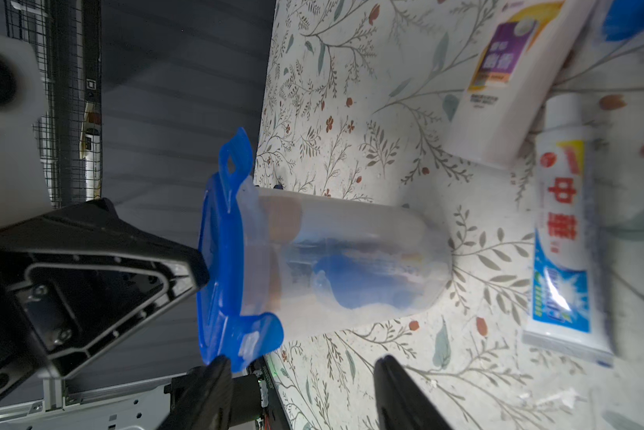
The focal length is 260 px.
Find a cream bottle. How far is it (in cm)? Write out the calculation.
Pixel: (541, 19)
Edges: (483, 50), (550, 84)
Size in the image = sqrt((550 - 483)^2 + (84 - 50)^2) = 75 px
Physical size: about 3.4 cm
Depth = focal length * physical size / size in the image = 260 * 3.4 / 75 = 11.8 cm
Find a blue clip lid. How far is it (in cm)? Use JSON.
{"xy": [241, 337], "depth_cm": 10.3}
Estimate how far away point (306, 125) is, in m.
0.37
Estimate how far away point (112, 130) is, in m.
0.51
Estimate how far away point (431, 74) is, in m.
0.19
